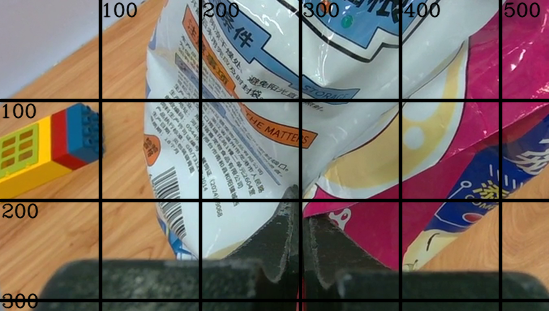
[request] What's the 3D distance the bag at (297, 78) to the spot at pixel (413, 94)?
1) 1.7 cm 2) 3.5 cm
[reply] 2) 3.5 cm
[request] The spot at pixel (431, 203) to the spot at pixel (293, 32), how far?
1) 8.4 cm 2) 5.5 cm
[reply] 1) 8.4 cm
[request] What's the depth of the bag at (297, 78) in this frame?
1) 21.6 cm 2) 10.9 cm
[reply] 2) 10.9 cm
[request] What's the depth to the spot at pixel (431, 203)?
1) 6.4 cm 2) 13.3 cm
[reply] 2) 13.3 cm
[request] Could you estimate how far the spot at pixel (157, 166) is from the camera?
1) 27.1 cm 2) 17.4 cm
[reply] 2) 17.4 cm
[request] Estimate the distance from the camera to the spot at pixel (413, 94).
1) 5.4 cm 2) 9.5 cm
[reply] 2) 9.5 cm
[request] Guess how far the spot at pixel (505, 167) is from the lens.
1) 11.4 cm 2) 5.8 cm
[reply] 1) 11.4 cm
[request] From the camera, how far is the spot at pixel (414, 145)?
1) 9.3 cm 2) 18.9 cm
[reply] 1) 9.3 cm
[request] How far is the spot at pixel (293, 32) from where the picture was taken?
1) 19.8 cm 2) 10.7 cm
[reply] 2) 10.7 cm
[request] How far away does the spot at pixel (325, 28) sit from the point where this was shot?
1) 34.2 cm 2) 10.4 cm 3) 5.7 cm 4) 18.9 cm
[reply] 2) 10.4 cm
